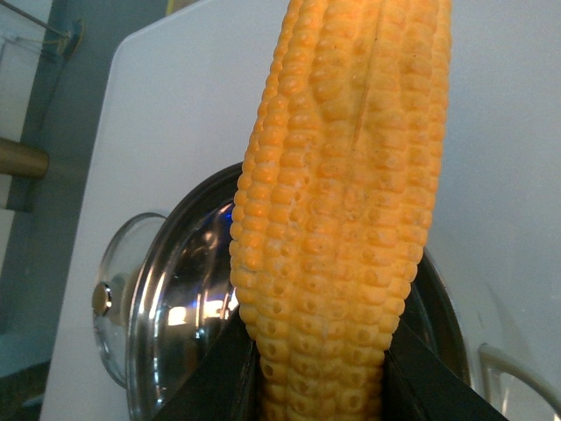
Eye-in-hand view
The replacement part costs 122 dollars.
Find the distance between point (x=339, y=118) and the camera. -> Roughly 70 millimetres
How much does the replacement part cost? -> The replacement part costs 122 dollars.
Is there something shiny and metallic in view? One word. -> Yes
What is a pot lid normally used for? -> It is normally used to cover a pot while cooking.
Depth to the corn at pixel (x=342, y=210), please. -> Roughly 69 millimetres
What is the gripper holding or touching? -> The gripper is holding a yellow ear of corn.
